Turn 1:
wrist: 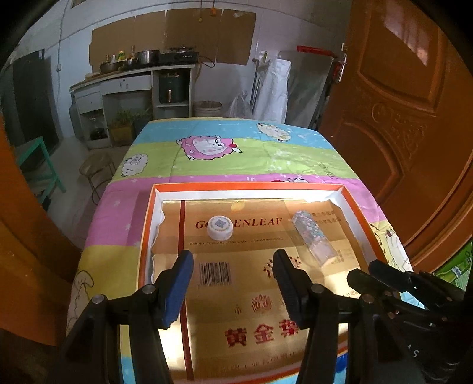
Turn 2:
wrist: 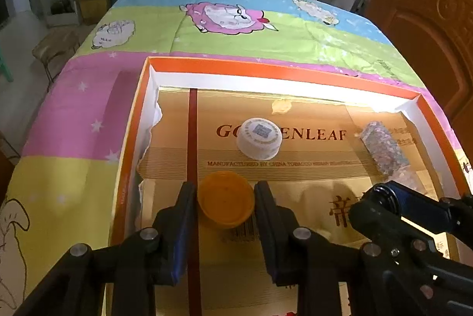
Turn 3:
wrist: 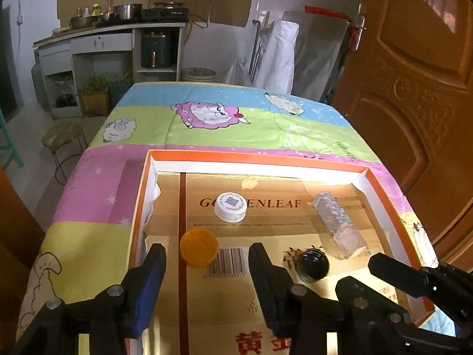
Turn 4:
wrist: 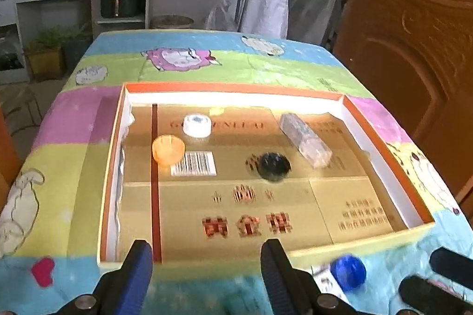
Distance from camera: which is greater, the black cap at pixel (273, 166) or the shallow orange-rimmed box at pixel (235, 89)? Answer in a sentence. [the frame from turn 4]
The shallow orange-rimmed box is deeper.
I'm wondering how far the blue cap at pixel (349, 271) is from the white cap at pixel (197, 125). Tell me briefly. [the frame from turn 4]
roughly 203 millimetres
